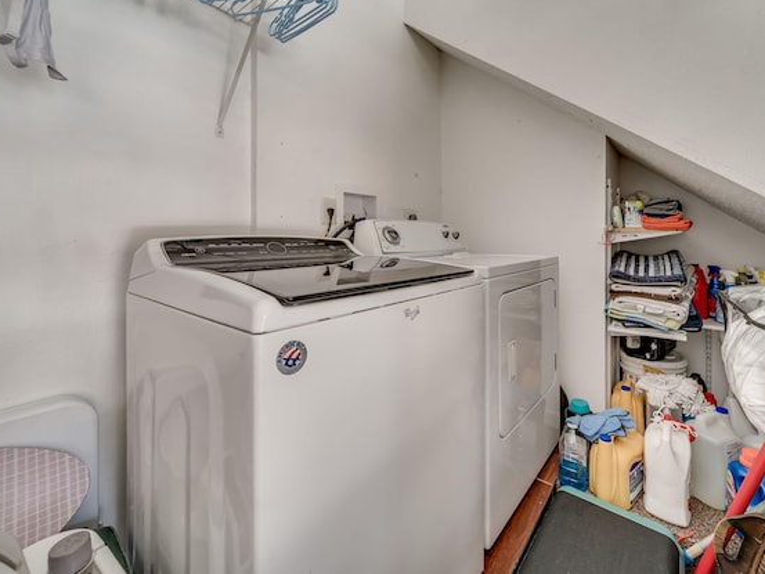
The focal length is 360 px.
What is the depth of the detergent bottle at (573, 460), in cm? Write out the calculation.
Endpoints: (573, 423), (573, 488)
Physical size ≈ 34.8 cm
Size in pixels = 488 - 423 = 65 px
Distance = focal length × physical size / size in pixels = 360 × 34.8 / 65 = 192.7 cm
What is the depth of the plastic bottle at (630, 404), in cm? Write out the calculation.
Endpoints: (611, 390), (645, 422)
Physical size ≈ 29.2 cm
Size in pixels = √((645 - 611)² + (422 - 390)²) = 47 px
Distance = focal length × physical size / size in pixels = 360 × 29.2 / 47 = 223.7 cm
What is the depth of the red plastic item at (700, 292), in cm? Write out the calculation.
Endpoints: (698, 264), (701, 319)
Physical size ≈ 34.4 cm
Size in pixels = √((701 - 698)² + (319 - 264)²) = 55 px
Distance = focal length × physical size / size in pixels = 360 × 34.4 / 55 = 225.2 cm
